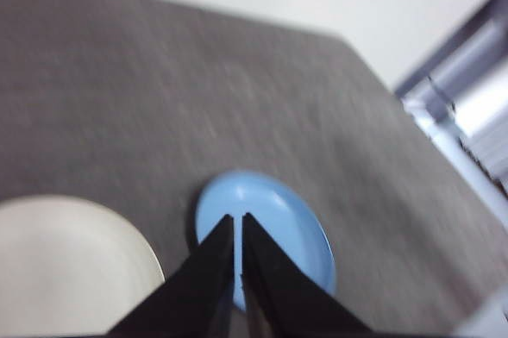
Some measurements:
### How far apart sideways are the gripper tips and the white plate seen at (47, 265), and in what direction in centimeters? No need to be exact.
Left: 18 cm.

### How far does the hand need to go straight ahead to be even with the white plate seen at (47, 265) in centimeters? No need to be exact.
Around 19 cm.

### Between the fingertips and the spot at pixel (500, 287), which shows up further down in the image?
The spot at pixel (500, 287).

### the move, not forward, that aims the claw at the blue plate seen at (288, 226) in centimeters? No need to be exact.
Right: 7 cm / down: 25 cm.

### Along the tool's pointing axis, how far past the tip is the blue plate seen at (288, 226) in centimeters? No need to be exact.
Around 36 cm.

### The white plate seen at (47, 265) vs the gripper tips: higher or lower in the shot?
Lower.

